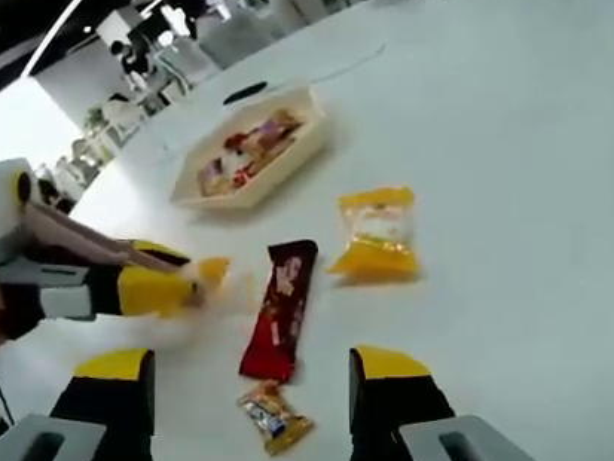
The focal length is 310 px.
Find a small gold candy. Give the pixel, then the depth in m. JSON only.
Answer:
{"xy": [274, 417], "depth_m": 0.142}

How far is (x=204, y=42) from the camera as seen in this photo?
1612 millimetres

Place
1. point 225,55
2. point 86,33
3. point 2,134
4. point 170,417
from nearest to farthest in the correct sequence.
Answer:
point 170,417 < point 225,55 < point 2,134 < point 86,33

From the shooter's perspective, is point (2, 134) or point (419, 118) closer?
point (419, 118)

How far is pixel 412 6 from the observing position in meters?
0.54

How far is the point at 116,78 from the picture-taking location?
4333mm

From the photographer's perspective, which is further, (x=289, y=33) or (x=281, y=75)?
(x=289, y=33)

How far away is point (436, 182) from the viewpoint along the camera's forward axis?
0.690 ft

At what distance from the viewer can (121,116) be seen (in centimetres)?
295.2

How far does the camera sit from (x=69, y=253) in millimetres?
159

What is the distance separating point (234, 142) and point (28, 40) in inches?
199.77

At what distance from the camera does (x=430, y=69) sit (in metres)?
0.32

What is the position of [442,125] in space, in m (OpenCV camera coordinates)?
(0.121, -0.087, 0.246)

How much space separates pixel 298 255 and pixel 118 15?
19.999 ft

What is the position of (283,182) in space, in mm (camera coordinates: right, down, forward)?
(-23, -47, 301)

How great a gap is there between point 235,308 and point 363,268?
0.10 m

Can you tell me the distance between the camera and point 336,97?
38.0cm

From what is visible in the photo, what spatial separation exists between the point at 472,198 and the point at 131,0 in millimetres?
6240
